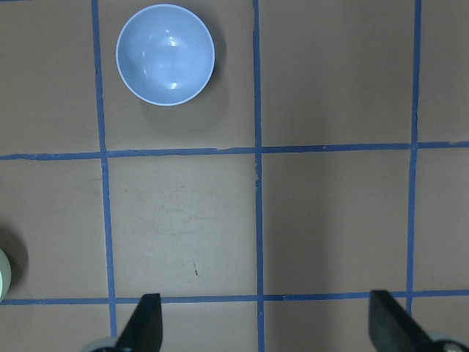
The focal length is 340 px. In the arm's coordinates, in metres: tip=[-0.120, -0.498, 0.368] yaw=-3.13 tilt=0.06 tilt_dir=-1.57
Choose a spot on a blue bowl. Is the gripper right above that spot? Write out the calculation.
Blue bowl: at (165, 50)
Going straight down, the gripper lands at: (246, 201)
Gap right in the image: about -0.116 m
Gap up in the image: about 0.231 m
Image right, in the arm's axes = (cos(yaw), sin(yaw)) = (cos(-3.13), sin(-3.13)) = (-1.000, -0.012)
Image up, in the arm's axes = (-sin(yaw), cos(yaw)) = (0.012, -1.000)
Move = gap right * image right + gap up * image up = -0.116 * (-1.000, -0.012) + 0.231 * (0.012, -1.000) = (0.119, -0.230) m
New position = tip + move = (-0.120, -0.498) + (0.119, -0.230) = (-0.001, -0.728) m
Distance to move = sqrt(0.119^2 + (-0.230)^2) = 0.259 m
Lined up (within 0.02 m)? 0.259 >= 0.02, so no
